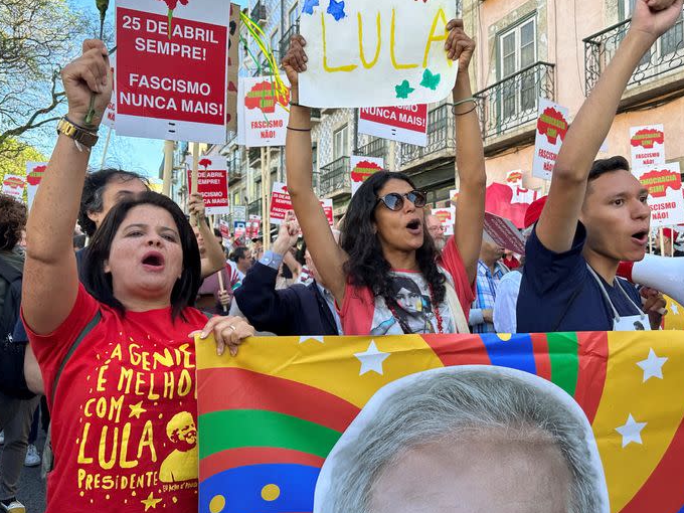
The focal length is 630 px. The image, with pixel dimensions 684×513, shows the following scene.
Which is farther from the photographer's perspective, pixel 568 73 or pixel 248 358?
pixel 568 73

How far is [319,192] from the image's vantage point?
2526 cm

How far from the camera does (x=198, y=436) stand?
1595 millimetres

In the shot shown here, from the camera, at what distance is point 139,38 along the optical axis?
301 cm

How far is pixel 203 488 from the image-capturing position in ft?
5.09

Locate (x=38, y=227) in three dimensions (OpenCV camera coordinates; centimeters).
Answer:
(-71, -7, 149)

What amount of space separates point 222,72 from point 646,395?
2497 mm

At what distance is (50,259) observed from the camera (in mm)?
1501

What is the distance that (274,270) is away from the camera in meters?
2.79

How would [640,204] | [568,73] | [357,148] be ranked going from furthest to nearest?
[357,148] → [568,73] → [640,204]

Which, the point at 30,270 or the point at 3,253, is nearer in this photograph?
the point at 30,270

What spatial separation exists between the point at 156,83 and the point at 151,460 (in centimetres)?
203

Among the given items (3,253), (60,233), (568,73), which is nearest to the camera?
(60,233)

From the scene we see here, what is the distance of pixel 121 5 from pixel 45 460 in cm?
205

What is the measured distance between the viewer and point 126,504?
156 centimetres

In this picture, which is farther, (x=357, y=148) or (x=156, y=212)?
(x=357, y=148)

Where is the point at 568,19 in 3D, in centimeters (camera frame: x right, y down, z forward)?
(446, -466, 1233)

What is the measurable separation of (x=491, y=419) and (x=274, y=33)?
31.5m

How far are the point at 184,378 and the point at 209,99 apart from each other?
1.93m

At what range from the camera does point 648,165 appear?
8.04 metres

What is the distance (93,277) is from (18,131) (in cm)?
2121

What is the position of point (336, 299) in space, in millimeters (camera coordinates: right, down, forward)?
(-21, 165, 2442)

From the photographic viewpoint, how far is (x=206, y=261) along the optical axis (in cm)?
342
